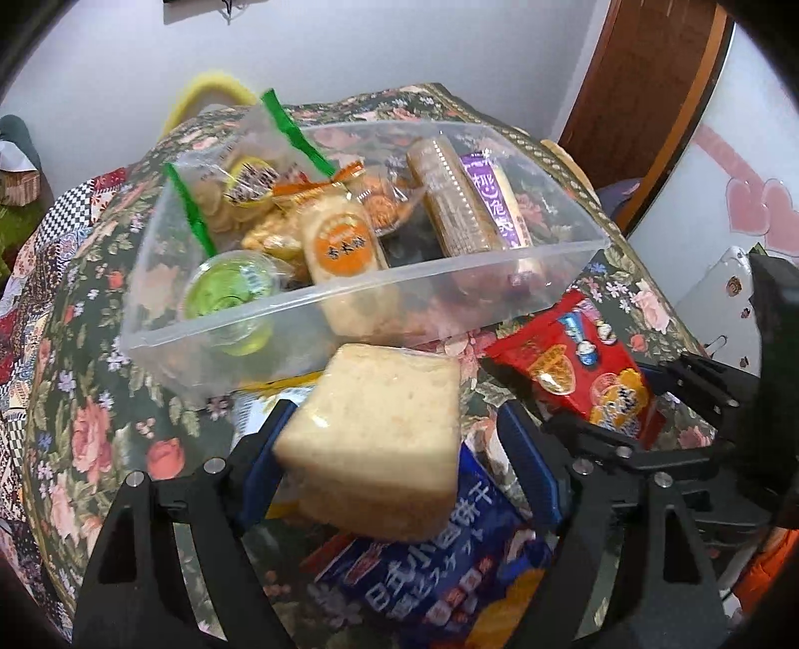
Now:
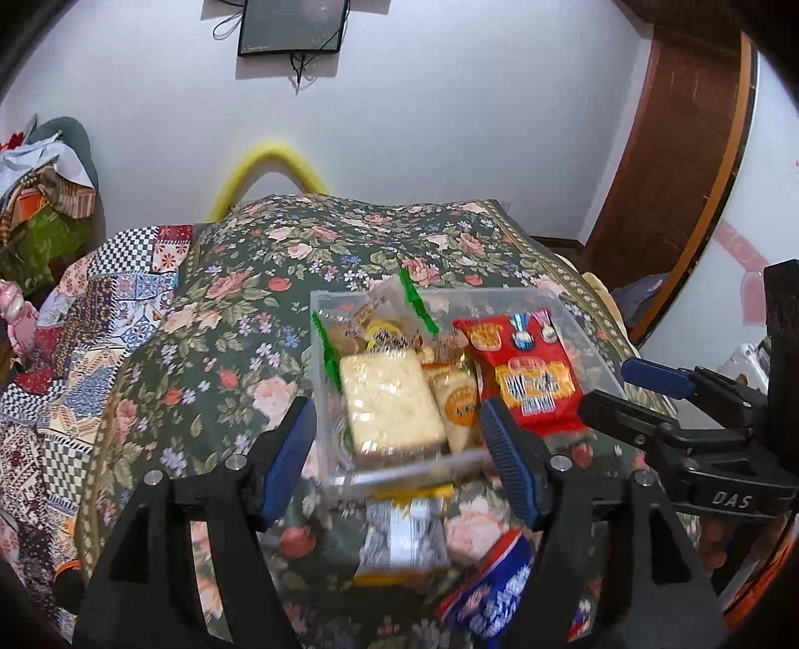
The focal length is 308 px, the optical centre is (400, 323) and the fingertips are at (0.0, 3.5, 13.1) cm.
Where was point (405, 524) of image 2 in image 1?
[264, 416]
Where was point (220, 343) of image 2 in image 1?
[112, 247]
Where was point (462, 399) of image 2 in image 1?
[337, 232]
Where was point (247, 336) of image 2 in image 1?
[138, 232]
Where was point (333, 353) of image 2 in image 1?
[198, 209]
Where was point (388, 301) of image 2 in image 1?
[252, 133]
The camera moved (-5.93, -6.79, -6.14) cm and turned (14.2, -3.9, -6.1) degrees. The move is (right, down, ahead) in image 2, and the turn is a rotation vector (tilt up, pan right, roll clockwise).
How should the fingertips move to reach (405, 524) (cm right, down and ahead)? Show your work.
Match in image 1: (264, 416)
Lens distortion: too large to triangulate
Estimated depth ≈ 17.2 cm
Right of the camera ≈ 0.3 cm
Down from the camera ≈ 13.3 cm
Offset = (right, down, depth) − fingertips = (0.3, 13.3, 17.2) − (0.0, 3.5, 13.1) = (0.3, 9.8, 4.1) cm
Between the fingers? no
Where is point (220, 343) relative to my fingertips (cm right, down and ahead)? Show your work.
Match in image 1: (112, 247)
Lens distortion: too large to triangulate
Estimated depth ≈ 27.1 cm
Right of the camera ≈ -18.2 cm
Down from the camera ≈ 2.0 cm
Offset = (right, down, depth) − fingertips = (-18.2, 2.0, 27.1) − (0.0, 3.5, 13.1) = (-18.2, -1.5, 14.0) cm
Between the fingers? no
